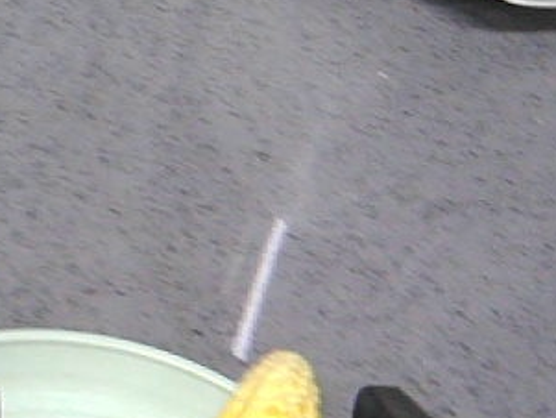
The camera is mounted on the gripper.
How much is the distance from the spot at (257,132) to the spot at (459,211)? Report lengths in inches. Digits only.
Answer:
3.3
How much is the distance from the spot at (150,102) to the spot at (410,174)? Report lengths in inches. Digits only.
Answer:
4.2
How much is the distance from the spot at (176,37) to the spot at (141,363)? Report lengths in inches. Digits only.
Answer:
7.2
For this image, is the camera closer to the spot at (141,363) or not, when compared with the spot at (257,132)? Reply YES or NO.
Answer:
YES
